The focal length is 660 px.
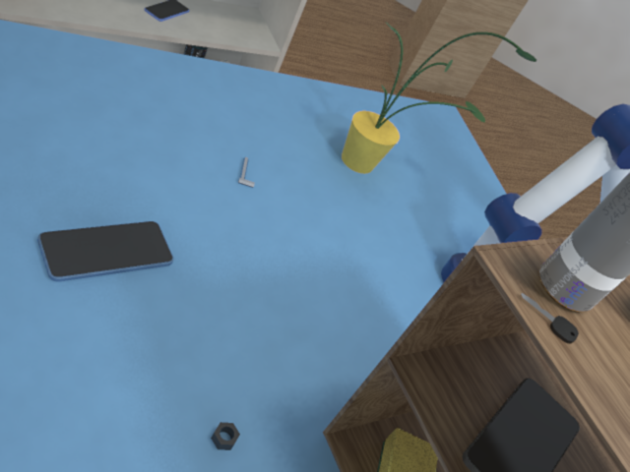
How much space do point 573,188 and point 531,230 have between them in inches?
3.19

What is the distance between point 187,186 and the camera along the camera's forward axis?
3.173 ft

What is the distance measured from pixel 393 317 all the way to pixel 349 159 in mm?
320

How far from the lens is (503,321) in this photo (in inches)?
27.83

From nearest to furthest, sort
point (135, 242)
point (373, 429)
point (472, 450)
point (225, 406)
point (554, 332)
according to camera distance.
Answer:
point (554, 332)
point (472, 450)
point (225, 406)
point (373, 429)
point (135, 242)

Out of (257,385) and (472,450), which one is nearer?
(472,450)

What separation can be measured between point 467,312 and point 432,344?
2.23 inches

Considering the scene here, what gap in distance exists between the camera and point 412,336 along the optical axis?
63.7 cm

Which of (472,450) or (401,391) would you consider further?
(401,391)

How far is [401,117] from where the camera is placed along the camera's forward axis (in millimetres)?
1337

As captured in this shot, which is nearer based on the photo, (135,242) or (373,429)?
(373,429)

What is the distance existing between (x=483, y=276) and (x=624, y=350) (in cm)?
12.9

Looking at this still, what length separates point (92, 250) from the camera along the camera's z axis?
814 mm

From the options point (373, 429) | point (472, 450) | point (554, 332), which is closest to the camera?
point (554, 332)

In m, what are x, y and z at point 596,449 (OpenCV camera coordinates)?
(0.290, 0.221, 0.677)

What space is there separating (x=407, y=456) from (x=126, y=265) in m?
0.409

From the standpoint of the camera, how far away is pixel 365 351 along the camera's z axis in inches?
34.68

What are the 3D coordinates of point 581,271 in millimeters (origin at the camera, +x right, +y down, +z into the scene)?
(208, 28, 511)

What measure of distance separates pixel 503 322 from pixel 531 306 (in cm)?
19.5

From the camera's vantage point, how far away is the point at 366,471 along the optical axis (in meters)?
0.753

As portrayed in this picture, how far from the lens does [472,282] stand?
0.594 meters

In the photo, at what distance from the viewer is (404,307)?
0.966 metres

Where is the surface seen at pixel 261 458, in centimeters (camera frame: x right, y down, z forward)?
(-5.9, 24.5, 72.1)
